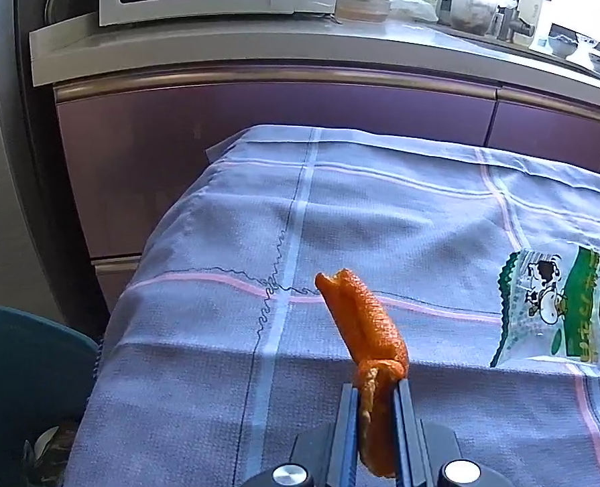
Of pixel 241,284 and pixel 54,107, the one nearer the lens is pixel 241,284.
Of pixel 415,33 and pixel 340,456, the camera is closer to pixel 340,456.
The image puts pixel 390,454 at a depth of 101 mm.
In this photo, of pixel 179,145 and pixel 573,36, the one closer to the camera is pixel 179,145.
